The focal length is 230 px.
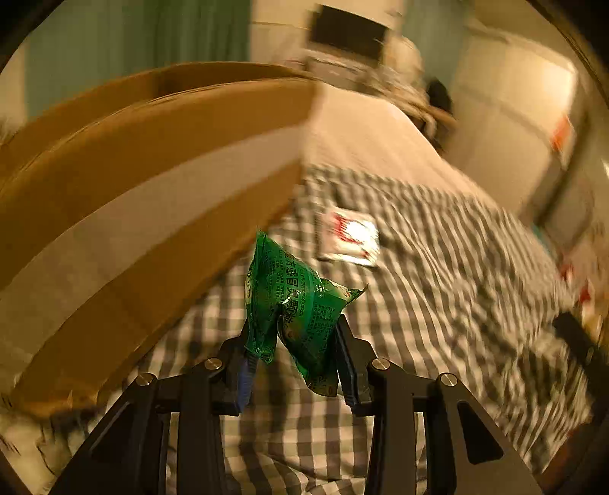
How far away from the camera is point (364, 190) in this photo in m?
0.289

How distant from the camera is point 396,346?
174 mm

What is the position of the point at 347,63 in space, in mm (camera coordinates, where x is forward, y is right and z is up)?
(1623, 499, 1891)

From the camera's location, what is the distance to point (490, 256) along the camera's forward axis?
245 mm

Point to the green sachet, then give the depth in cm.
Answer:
[297, 304], 9.1 cm

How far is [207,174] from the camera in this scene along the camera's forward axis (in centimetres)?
9.7

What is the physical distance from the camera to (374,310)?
197 mm

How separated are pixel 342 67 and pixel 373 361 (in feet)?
7.146

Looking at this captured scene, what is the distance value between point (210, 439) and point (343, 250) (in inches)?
8.24

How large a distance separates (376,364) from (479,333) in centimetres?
20.5

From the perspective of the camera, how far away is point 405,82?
5.579 ft

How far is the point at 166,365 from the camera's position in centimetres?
13.7

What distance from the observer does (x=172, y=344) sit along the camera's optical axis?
0.148 metres

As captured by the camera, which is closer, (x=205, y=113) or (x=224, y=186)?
(x=205, y=113)

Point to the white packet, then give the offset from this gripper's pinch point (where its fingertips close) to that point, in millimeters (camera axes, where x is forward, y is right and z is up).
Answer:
(348, 237), offset (113, 56, 58)

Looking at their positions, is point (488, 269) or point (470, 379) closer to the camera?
point (470, 379)

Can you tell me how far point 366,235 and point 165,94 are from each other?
32.1 centimetres

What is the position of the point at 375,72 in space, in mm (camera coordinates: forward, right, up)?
(1647, 785, 1840)

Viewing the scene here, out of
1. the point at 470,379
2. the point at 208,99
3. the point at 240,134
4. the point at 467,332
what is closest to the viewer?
the point at 208,99
